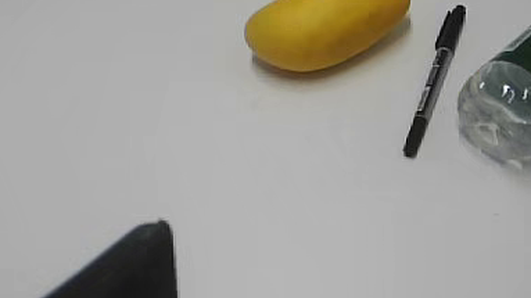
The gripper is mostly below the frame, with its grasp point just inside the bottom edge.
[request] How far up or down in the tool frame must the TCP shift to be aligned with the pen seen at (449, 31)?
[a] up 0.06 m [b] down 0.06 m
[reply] [b] down 0.06 m
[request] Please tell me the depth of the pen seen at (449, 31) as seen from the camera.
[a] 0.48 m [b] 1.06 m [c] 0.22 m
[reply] [a] 0.48 m
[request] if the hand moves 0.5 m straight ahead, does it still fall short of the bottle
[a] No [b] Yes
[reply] [a] No
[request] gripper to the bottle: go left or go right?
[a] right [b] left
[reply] [a] right
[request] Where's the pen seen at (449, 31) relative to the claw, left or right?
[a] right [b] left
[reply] [a] right
